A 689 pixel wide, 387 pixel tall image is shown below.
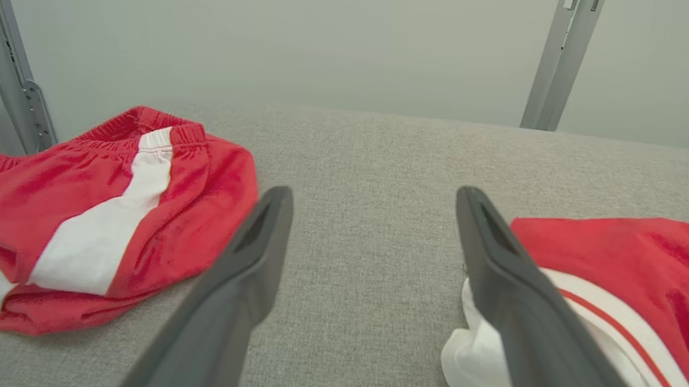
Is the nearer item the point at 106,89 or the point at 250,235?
the point at 250,235

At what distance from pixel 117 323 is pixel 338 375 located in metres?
0.12

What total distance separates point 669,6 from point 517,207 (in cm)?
60.8

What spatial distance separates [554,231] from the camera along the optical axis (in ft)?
0.79

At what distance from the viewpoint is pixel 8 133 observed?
2.309ft

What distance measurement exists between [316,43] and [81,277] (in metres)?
0.61

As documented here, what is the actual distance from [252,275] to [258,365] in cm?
14.8

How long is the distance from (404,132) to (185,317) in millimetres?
381

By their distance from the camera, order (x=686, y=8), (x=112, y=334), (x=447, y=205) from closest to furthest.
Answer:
(x=112, y=334) → (x=447, y=205) → (x=686, y=8)

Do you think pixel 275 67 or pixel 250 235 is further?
pixel 275 67

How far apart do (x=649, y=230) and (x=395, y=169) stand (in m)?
0.19

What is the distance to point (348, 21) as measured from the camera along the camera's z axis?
27.41 inches

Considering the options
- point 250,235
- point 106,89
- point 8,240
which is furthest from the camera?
point 106,89

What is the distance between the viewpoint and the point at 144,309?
23.1 cm

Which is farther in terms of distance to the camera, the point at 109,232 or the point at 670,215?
the point at 670,215

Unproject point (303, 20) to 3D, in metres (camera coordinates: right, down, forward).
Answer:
(-0.071, -0.298, 0.700)

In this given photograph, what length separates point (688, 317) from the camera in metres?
0.18

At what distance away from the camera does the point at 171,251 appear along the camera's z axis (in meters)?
0.24

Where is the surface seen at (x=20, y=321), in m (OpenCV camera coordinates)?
(-0.164, 0.065, 0.210)

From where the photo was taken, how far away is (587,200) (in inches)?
13.26

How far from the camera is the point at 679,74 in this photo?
70.1 centimetres

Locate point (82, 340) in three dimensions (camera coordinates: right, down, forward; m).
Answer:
(-0.134, 0.076, 0.214)

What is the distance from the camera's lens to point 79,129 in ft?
2.79
